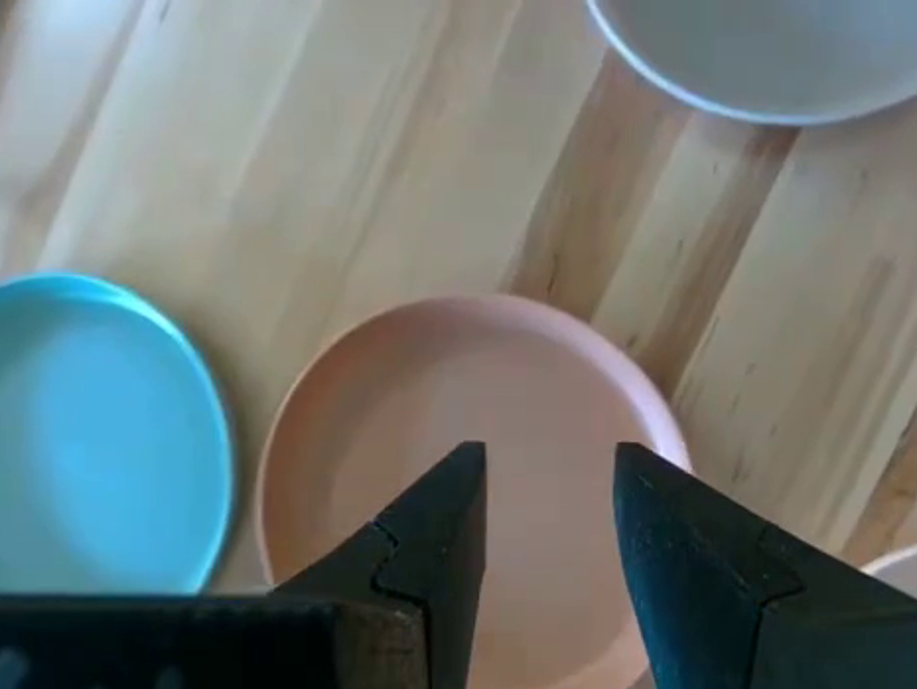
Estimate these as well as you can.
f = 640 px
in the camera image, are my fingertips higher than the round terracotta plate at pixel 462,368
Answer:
no
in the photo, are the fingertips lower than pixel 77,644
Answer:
no
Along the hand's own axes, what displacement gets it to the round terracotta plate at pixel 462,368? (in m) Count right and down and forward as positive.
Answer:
(-0.027, 0.046, 0.171)
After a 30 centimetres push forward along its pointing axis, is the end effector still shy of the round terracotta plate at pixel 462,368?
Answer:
no
